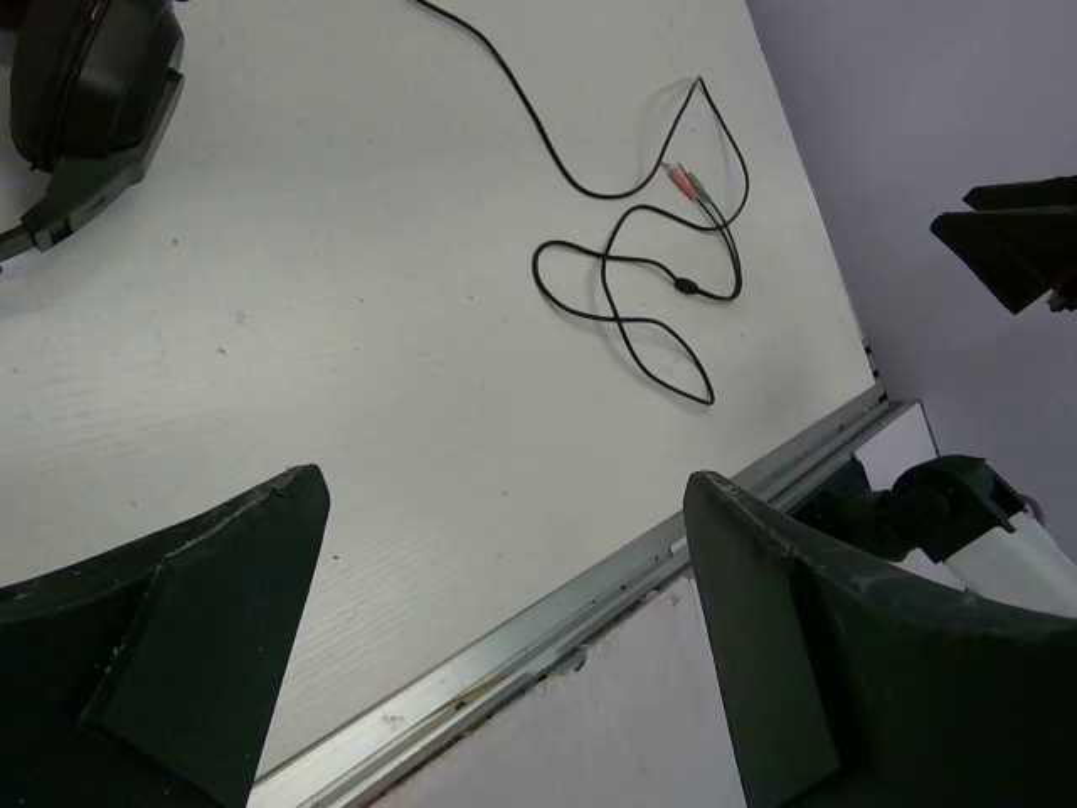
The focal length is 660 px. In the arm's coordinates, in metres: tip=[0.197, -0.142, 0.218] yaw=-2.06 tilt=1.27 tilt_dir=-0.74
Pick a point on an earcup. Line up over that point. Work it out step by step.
Earcup: pixel (46, 54)
Going straight down, the gripper lands at: (240, 548)
Offset right in the image ≈ -0.107 m
Offset up in the image ≈ 0.161 m
Image right, in the arm's axes = (cos(yaw), sin(yaw)) = (cos(-2.06), sin(-2.06)) = (-0.470, -0.883)
Image up, in the arm's axes = (-sin(yaw), cos(yaw)) = (0.883, -0.470)
Move = offset right × image right + offset up × image up = -0.107 × (-0.470, -0.883) + 0.161 × (0.883, -0.470) = (0.192, 0.019) m
Target = tip + move = (0.197, -0.142) + (0.192, 0.019) = (0.389, -0.123) m
Length of the move = √(0.192² + 0.019²) = 0.193 m
Already lined up (within 0.02 m)? 0.193 ≥ 0.02, so no
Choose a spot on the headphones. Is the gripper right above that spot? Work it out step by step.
Headphones: pixel (95, 68)
Going straight down, the gripper lands at: (240, 548)
Offset right in the image ≈ -0.093 m
Offset up in the image ≈ 0.160 m
Image right, in the arm's axes = (cos(yaw), sin(yaw)) = (cos(-2.06), sin(-2.06)) = (-0.470, -0.883)
Image up, in the arm's axes = (-sin(yaw), cos(yaw)) = (0.883, -0.470)
Move = offset right × image right + offset up × image up = -0.093 × (-0.470, -0.883) + 0.160 × (0.883, -0.470) = (0.185, 0.007) m
Target = tip + move = (0.197, -0.142) + (0.185, 0.007) = (0.382, -0.135) m
Length of the move = √(0.185² + 0.007²) = 0.185 m
Lined up (within 0.02 m)? 0.185 ≥ 0.02, so no
